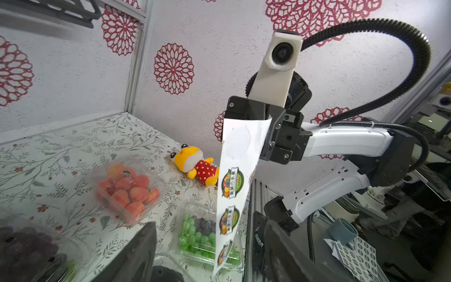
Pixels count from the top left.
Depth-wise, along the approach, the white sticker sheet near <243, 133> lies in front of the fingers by 1.4 inches.
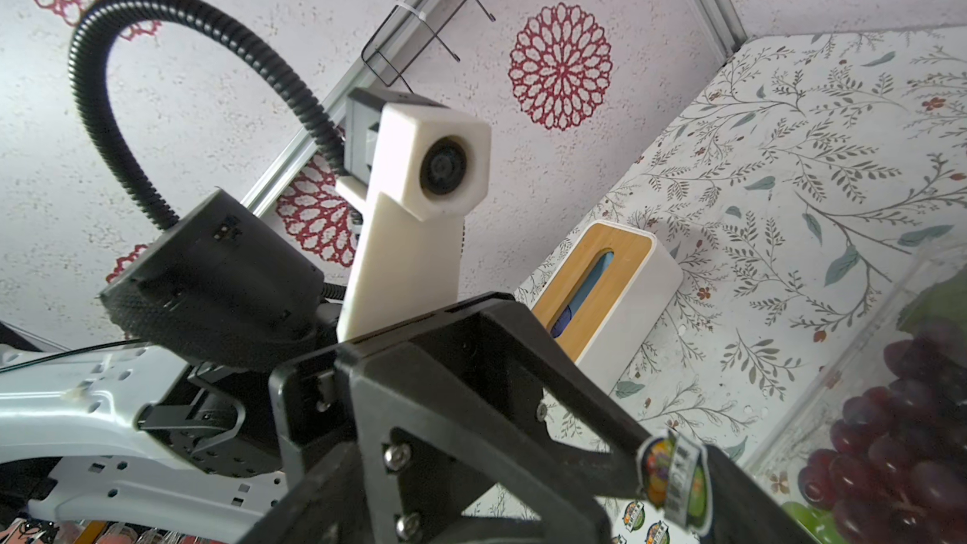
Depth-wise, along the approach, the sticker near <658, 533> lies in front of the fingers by 4.8 inches.
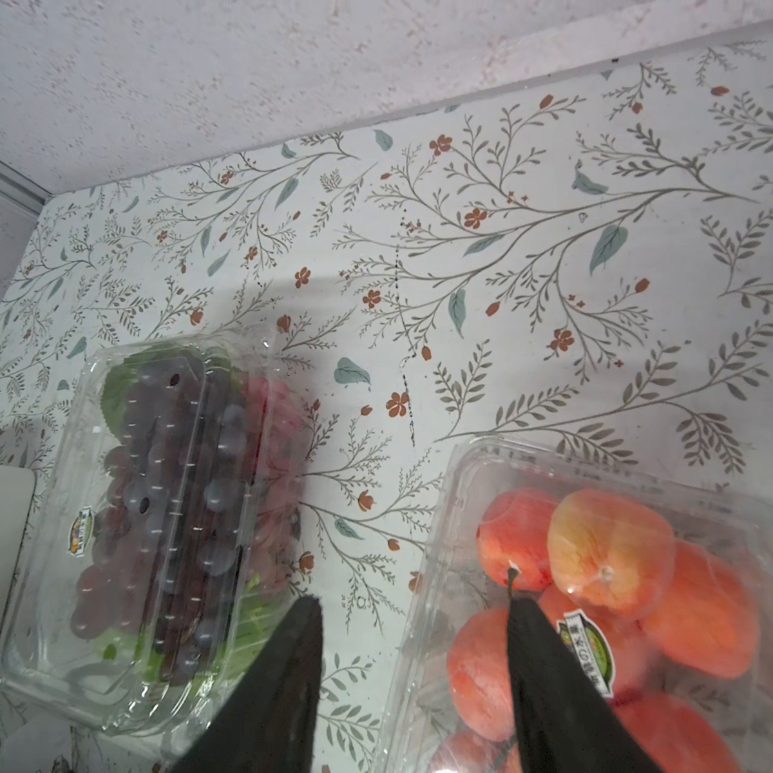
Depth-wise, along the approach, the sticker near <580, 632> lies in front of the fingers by 1.6 inches.
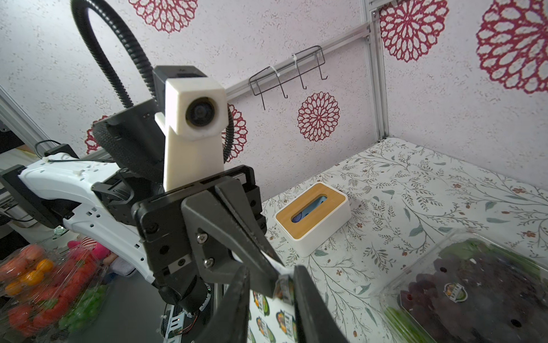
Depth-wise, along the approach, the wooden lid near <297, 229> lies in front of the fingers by 11.7 inches.
